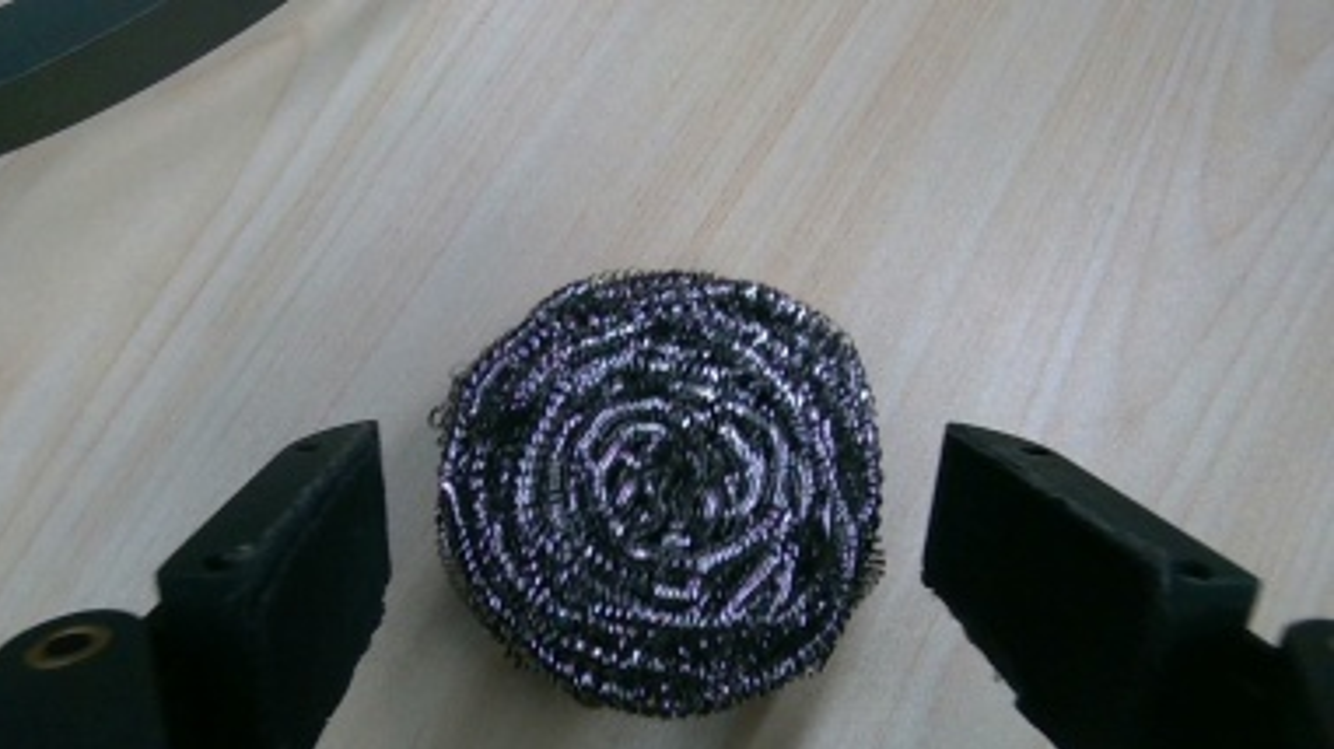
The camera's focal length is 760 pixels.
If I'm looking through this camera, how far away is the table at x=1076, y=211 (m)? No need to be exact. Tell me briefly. The table at x=1076, y=211 lies at roughly 0.14 m from the camera.
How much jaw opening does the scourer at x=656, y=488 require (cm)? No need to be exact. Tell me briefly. The scourer at x=656, y=488 measures 5 cm across.
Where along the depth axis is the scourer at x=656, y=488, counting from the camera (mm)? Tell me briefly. The distance between the lens and the scourer at x=656, y=488 is 88 mm.
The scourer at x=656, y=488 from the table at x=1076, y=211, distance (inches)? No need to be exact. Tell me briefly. The scourer at x=656, y=488 and the table at x=1076, y=211 are 4 in apart.
